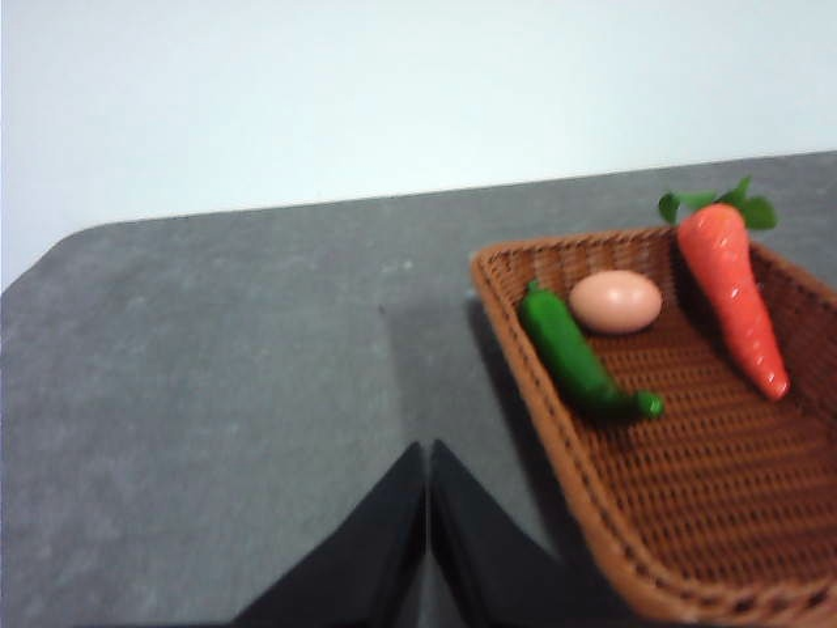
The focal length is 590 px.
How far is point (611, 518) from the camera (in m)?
0.209
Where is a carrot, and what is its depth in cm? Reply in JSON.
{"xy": [713, 241], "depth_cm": 38.1}
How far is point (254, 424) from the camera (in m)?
0.366
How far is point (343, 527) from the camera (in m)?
0.087
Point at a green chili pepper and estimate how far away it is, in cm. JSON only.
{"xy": [585, 382], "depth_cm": 32.5}
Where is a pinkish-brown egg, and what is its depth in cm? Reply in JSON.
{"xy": [611, 301], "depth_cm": 38.5}
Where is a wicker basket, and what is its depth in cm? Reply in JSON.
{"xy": [704, 506], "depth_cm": 27.7}
